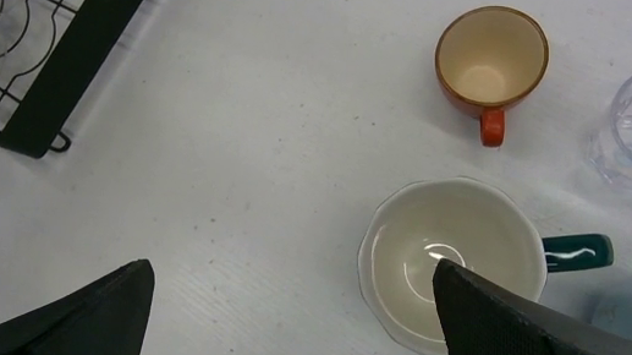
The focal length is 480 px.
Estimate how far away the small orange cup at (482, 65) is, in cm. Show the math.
Physical size: about 6.3 cm
Opposite edges: (440, 39), (527, 93)
Size in the image = sqrt((527 - 440)^2 + (93 - 39)^2) = 102 px
Distance from the camera = focal length * physical size / size in the image = 480 * 6.3 / 102 = 29.6 cm
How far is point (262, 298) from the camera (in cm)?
35.2
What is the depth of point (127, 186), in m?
0.394
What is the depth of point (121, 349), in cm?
12.3
